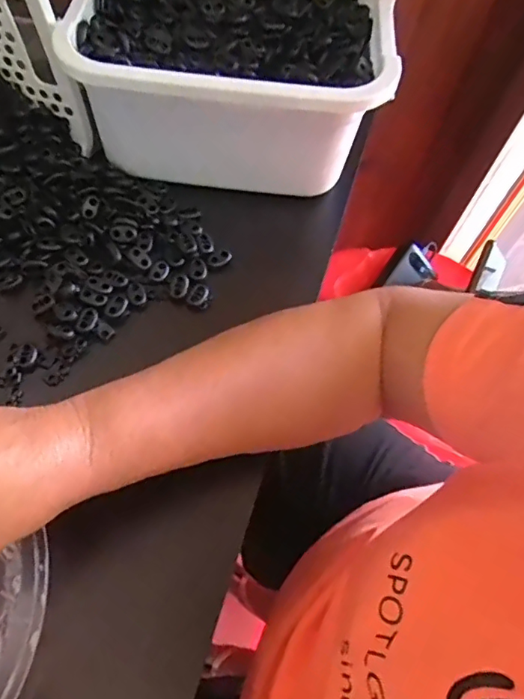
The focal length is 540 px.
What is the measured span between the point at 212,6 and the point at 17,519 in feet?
1.338

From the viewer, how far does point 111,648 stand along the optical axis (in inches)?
12.65

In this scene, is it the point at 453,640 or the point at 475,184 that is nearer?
the point at 453,640

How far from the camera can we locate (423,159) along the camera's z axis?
0.983 meters

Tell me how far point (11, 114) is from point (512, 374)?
0.425 meters

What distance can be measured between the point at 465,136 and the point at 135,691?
97.1 centimetres

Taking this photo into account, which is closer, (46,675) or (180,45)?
(46,675)

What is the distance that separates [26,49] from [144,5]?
0.345 feet

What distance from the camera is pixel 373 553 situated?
32.0 cm

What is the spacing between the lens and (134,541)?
0.347 metres

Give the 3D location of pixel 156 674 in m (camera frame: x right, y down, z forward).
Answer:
(-0.061, 0.186, 0.318)

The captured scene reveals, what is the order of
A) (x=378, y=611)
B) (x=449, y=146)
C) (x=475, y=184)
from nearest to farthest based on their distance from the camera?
(x=378, y=611), (x=449, y=146), (x=475, y=184)

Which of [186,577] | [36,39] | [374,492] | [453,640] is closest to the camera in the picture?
[453,640]

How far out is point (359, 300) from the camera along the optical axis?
1.138 feet

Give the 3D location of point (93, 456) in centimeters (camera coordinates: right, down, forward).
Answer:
(-8.6, 5.4, 27.3)

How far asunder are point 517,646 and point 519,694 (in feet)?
0.050

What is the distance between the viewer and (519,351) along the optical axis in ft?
0.859

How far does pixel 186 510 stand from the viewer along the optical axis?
0.354 m

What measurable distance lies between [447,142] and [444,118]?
0.051 meters

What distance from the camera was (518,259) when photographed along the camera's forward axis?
38.86 inches

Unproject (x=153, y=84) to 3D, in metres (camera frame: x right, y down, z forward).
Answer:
(-0.077, -0.186, 0.364)

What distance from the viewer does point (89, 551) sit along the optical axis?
13.41 inches

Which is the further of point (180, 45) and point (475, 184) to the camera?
point (475, 184)
